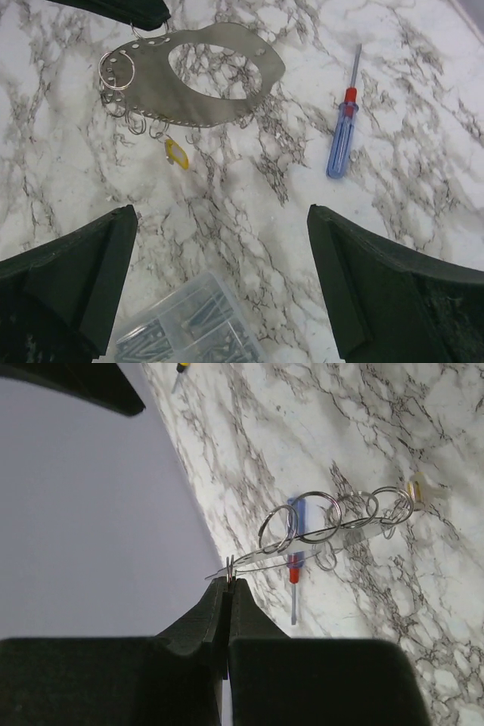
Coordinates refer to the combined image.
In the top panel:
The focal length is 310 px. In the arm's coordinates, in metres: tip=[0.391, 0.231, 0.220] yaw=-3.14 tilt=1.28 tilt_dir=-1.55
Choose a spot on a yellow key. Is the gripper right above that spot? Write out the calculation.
Yellow key: pixel (175, 152)
Going straight down, the gripper lands at: (241, 268)
Offset right in the image ≈ -0.081 m
Offset up in the image ≈ 0.143 m
Image right, in the arm's axes = (cos(yaw), sin(yaw)) = (cos(-3.14), sin(-3.14)) = (-1.000, -0.002)
Image up, in the arm's axes = (-sin(yaw), cos(yaw)) = (0.002, -1.000)
Move = offset right · image right + offset up · image up = -0.081 · (-1.000, -0.002) + 0.143 · (0.002, -1.000) = (0.081, -0.143) m
New position = tip + move = (0.391, 0.231) + (0.081, -0.143) = (0.472, 0.088) m
Length of the move = √(0.081² + (-0.143)²) = 0.164 m
Lined up (within 0.02 m)? 0.164 ≥ 0.02, so no
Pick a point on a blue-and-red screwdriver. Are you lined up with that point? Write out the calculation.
Blue-and-red screwdriver: pixel (342, 137)
Going straight down, the gripper lands at: (241, 268)
Offset right in the image ≈ 0.123 m
Offset up in the image ≈ 0.144 m
Image right, in the arm's axes = (cos(yaw), sin(yaw)) = (cos(-3.14), sin(-3.14)) = (-1.000, -0.002)
Image up, in the arm's axes = (-sin(yaw), cos(yaw)) = (0.002, -1.000)
Move = offset right · image right + offset up · image up = 0.123 · (-1.000, -0.002) + 0.144 · (0.002, -1.000) = (-0.123, -0.144) m
New position = tip + move = (0.391, 0.231) + (-0.123, -0.144) = (0.268, 0.087) m
Length of the move = √((-0.123)² + (-0.144)²) = 0.189 m
Lined up (within 0.02 m)? 0.189 ≥ 0.02, so no
